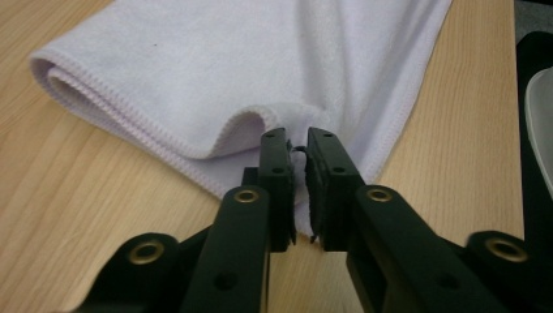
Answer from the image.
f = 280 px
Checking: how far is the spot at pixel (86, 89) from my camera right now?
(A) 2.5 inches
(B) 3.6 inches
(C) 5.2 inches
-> (C) 5.2 inches
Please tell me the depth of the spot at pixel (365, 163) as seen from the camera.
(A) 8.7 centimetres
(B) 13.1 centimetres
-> (B) 13.1 centimetres
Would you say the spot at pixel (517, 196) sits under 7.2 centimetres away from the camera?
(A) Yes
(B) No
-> (B) No
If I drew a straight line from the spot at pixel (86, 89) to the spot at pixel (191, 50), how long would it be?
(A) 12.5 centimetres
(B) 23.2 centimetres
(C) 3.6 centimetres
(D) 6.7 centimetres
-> (D) 6.7 centimetres
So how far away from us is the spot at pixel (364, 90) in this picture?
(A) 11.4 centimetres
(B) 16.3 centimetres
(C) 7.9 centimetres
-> (B) 16.3 centimetres
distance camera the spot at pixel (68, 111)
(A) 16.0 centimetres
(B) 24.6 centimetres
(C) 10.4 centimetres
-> (A) 16.0 centimetres
